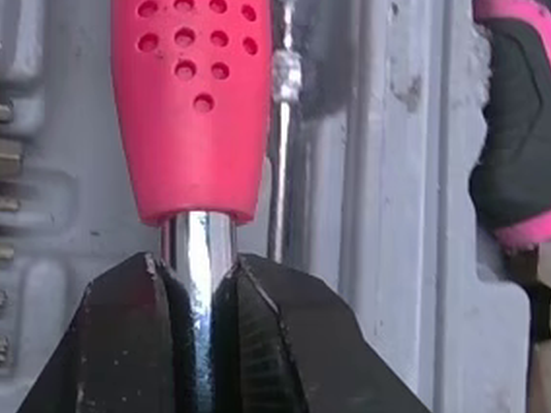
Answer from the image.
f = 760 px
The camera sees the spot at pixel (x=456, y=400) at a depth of 12.9cm.
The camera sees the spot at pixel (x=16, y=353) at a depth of 11.6cm.
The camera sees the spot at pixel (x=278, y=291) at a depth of 8.4cm.
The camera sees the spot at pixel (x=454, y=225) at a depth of 13.4cm.
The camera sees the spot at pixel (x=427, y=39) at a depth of 13.5cm.
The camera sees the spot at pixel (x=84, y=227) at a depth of 12.5cm.
